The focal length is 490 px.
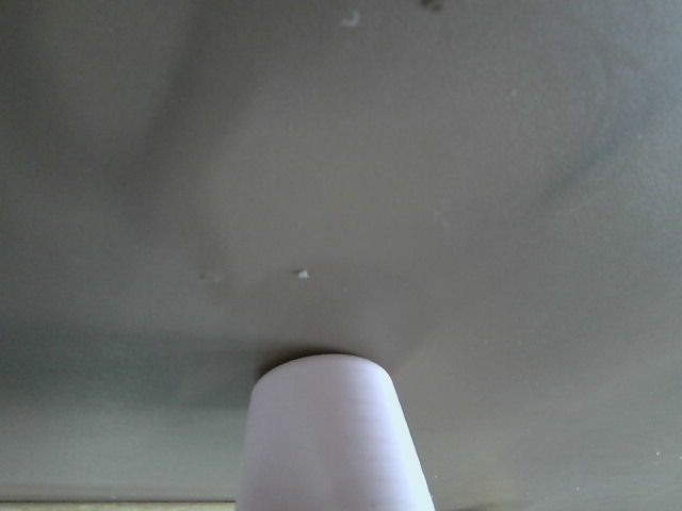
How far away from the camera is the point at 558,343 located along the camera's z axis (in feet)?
0.675

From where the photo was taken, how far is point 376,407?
17.7 centimetres

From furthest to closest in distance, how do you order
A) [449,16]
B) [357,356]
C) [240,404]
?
1. [240,404]
2. [357,356]
3. [449,16]

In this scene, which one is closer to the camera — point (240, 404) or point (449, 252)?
point (449, 252)

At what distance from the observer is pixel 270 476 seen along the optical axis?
15.6 centimetres

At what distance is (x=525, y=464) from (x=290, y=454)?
0.836 ft

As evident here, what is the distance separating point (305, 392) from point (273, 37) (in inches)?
4.76

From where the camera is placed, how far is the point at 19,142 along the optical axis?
10.3cm

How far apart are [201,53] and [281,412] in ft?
0.397

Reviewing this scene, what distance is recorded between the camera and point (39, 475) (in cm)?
25.4

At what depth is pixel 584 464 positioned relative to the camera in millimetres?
368

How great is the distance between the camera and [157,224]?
126 millimetres

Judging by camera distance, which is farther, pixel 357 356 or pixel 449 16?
pixel 357 356

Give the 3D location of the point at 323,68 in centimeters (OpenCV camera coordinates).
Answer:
(-0.4, -3.7, 9.8)

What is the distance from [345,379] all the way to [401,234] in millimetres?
66

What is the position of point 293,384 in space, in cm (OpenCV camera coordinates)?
(-1.8, 4.7, 17.8)

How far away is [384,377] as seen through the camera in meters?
0.196

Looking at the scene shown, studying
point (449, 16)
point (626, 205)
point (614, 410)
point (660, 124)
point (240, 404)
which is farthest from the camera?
point (614, 410)

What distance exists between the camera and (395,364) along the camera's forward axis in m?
0.203

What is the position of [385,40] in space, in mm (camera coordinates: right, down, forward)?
(8, -41, 95)

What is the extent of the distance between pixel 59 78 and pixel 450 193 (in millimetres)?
92

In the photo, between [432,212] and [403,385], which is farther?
[403,385]

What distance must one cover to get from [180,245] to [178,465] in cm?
18.4
